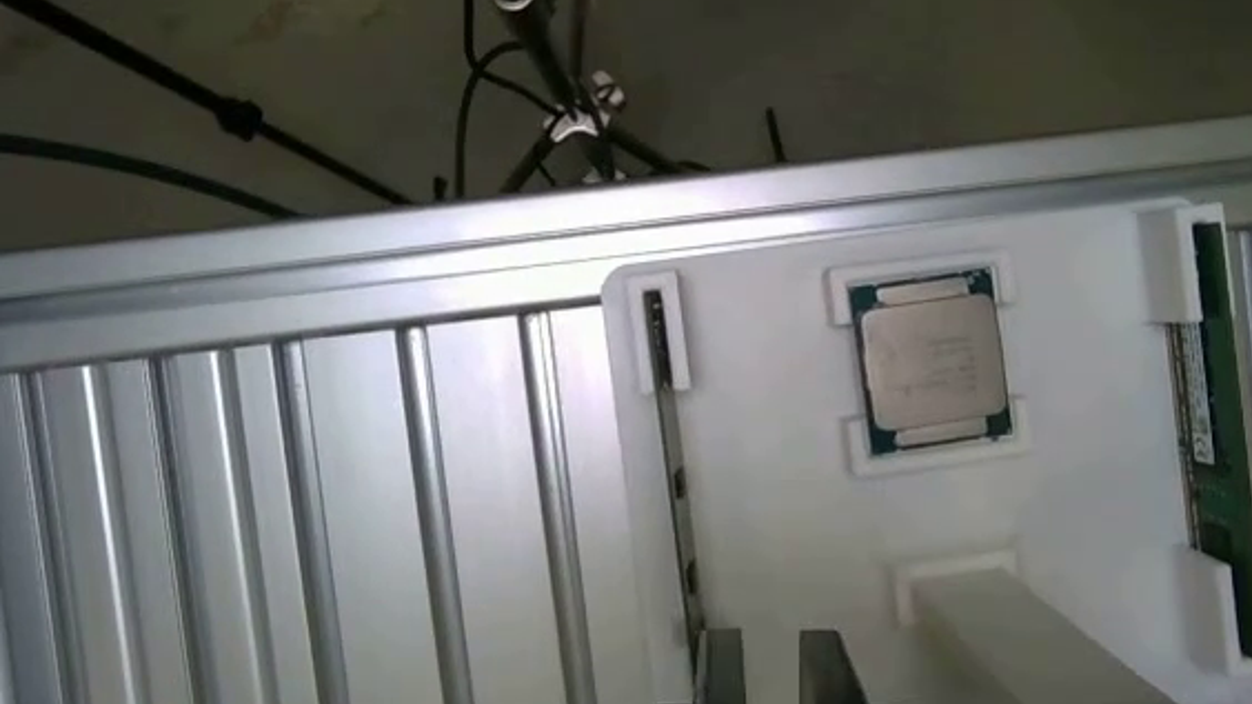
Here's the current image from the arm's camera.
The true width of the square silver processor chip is 4.2 centimetres.
